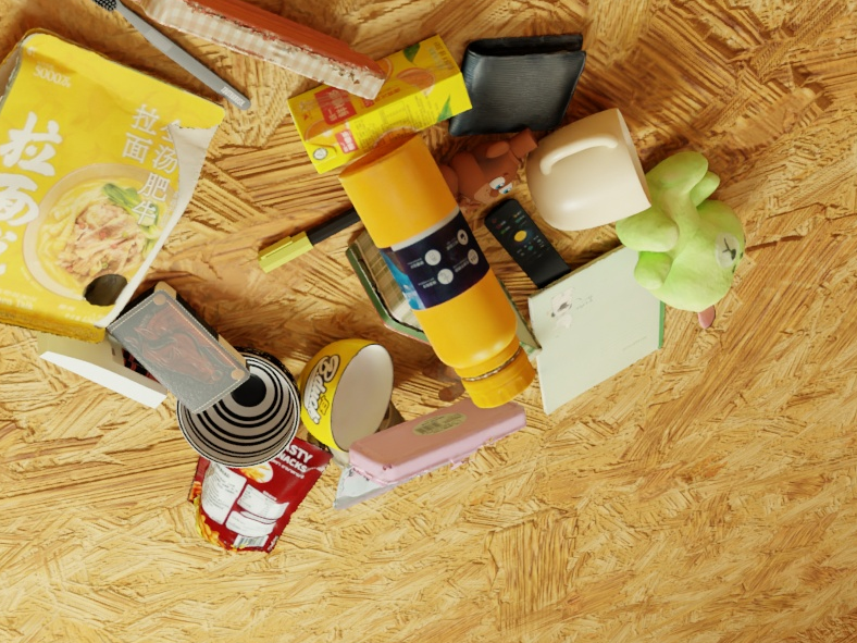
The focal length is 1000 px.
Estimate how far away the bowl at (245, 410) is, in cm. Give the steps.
Endpoints: (195, 450), (292, 375)
Actual size ≈ 12.2 cm
Apparent size = √((292 − 195)² + (450 − 375)²) = 123 px
Distance from the camera = focal length × actual size ÷ apparent size = 1000 × 12.2 ÷ 123 = 99.2 cm
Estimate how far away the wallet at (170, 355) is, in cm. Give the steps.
Endpoints: (134, 305), (227, 395)
Actual size ≈ 12.0 cm
Apparent size = √((227 − 134)² + (395 − 305)²) = 129 px
Distance from the camera = focal length × actual size ÷ apparent size = 1000 × 12.0 ÷ 129 = 93.0 cm
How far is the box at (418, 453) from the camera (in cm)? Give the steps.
Endpoints: (338, 481), (524, 410)
Actual size ≈ 21.3 cm
Apparent size = √((524 − 338)² + (481 − 410)²) = 199 px
Distance from the camera = focal length × actual size ÷ apparent size = 1000 × 21.3 ÷ 199 = 107.0 cm
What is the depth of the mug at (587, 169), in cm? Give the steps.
Endpoints: (531, 196), (638, 155)
Actual size ≈ 10.4 cm
Apparent size = √((638 − 531)² + (196 − 155)²) = 115 px
Distance from the camera = focal length × actual size ÷ apparent size = 1000 × 10.4 ÷ 115 = 90.4 cm
